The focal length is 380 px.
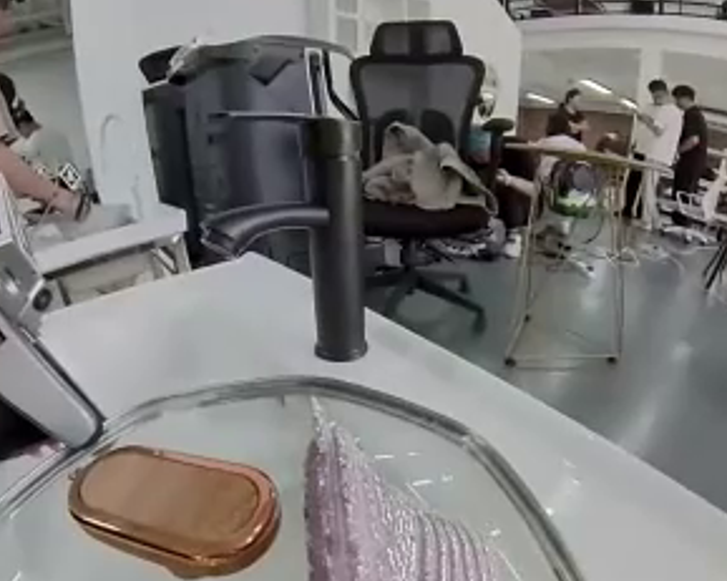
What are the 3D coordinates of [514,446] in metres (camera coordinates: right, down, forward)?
(0.088, 0.087, 0.196)

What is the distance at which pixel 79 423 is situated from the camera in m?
0.18

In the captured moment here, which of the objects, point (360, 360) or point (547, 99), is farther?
point (547, 99)

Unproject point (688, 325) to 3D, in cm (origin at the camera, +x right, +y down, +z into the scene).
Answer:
(158.1, 8.3, 150.8)

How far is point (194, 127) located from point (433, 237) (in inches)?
41.94

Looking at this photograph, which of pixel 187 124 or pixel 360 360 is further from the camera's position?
pixel 187 124

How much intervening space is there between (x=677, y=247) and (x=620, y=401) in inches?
117.14

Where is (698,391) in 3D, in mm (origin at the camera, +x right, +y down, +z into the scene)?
(1196, 289, 1039)

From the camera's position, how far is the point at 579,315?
61.63 inches

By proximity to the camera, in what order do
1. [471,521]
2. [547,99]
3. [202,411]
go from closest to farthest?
1. [471,521]
2. [202,411]
3. [547,99]

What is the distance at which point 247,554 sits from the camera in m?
0.08

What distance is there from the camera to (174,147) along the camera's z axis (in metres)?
1.71

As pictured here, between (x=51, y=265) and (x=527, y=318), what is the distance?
169.6 cm

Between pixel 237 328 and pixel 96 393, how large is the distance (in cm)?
14.5

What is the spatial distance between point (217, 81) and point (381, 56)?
62.8 cm

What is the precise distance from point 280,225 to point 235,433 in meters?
0.14

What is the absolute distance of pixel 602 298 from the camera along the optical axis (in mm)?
1775

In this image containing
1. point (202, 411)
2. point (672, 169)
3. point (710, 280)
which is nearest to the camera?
point (202, 411)

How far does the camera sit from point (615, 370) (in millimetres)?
1171

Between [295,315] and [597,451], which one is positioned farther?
[295,315]

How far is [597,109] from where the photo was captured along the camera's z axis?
4.03 metres

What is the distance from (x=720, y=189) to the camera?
3.22 metres

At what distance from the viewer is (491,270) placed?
2.10 m
